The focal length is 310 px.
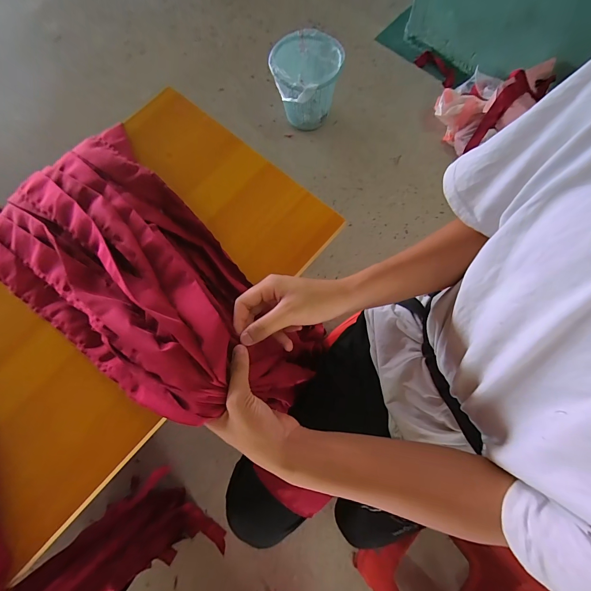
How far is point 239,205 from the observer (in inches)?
18.73

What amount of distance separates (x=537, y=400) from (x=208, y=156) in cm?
51.7

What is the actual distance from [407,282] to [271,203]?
238 millimetres

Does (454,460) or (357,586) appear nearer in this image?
(454,460)

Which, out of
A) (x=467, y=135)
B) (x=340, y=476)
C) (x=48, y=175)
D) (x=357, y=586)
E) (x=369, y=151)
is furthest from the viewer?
(x=369, y=151)

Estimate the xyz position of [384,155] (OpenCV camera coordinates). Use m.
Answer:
(0.397, -0.616, 1.334)

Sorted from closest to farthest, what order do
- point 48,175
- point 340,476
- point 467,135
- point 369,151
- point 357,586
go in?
point 340,476
point 48,175
point 357,586
point 467,135
point 369,151

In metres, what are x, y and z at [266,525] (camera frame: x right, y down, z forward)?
(-0.044, 0.364, 0.494)

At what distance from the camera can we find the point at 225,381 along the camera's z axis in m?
0.32

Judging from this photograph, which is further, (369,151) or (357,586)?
(369,151)

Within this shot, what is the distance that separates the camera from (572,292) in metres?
0.19

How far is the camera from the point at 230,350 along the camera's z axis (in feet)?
1.13

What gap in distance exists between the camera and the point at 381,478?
11.76 inches

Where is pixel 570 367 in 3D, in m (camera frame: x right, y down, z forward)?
(0.199, 0.051, 0.212)

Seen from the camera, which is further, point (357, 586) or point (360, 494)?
point (357, 586)

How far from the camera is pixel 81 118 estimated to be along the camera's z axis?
1694 mm

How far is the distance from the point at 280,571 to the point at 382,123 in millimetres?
1772

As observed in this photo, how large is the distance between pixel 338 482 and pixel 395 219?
44.09 inches

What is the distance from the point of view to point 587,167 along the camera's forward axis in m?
0.18

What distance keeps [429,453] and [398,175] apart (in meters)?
1.22

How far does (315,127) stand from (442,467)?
140.7 centimetres

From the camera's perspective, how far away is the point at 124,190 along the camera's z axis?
0.45 metres

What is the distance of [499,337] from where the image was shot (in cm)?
26.8
